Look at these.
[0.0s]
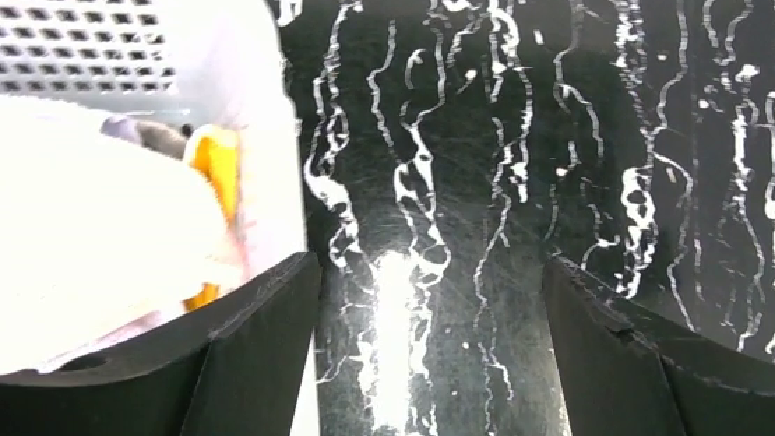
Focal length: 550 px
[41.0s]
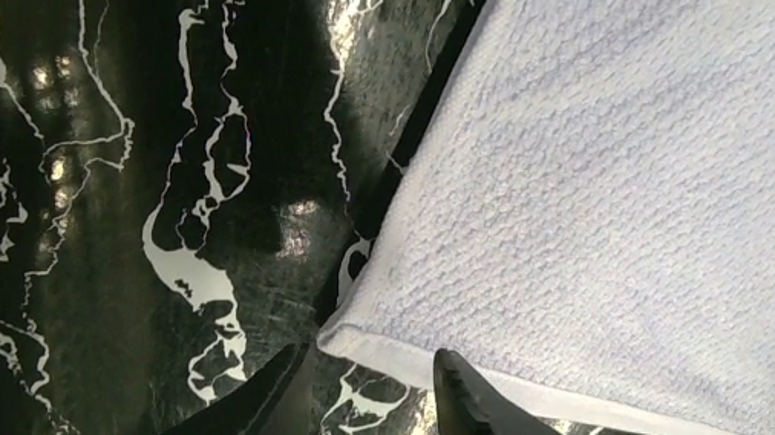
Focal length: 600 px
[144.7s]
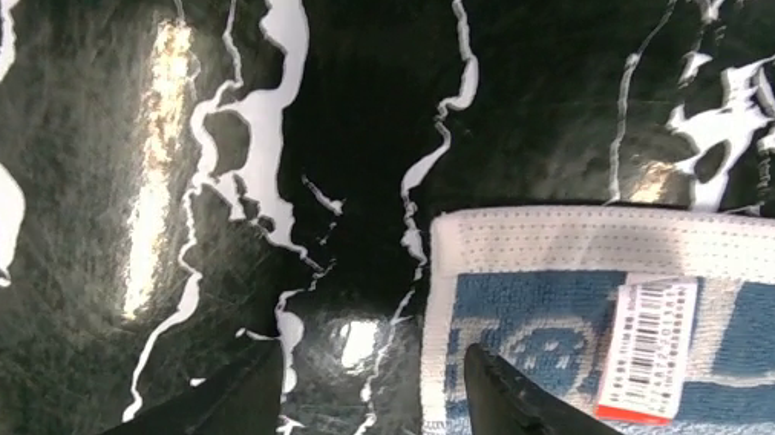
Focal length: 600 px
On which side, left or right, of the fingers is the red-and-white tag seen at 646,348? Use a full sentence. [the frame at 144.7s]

Horizontally, the red-and-white tag seen at 646,348 is offset from the gripper to the right.

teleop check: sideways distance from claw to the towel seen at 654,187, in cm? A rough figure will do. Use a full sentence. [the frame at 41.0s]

Taken left-right from the claw, the towel seen at 654,187 is located 8 centimetres right.

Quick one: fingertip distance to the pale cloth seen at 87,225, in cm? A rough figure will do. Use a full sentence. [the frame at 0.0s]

The gap between the jaw tips and the pale cloth seen at 87,225 is about 17 centimetres.

